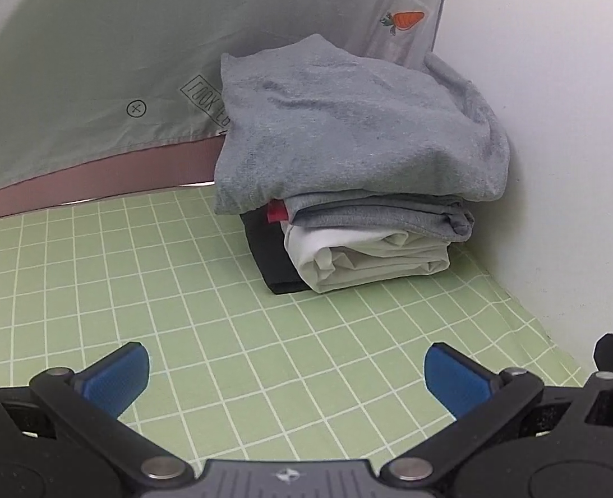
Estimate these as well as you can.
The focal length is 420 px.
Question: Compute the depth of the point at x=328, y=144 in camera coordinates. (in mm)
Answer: I'd say 396 millimeters.

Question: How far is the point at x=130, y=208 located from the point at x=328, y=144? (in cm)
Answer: Just about 30.8 centimeters.

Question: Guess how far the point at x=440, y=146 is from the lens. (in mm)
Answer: About 398 millimeters from the camera.

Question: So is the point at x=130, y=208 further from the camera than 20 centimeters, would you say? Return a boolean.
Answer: true

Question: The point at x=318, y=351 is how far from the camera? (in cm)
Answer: About 40.1 centimeters from the camera.

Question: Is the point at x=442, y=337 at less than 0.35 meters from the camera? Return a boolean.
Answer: false

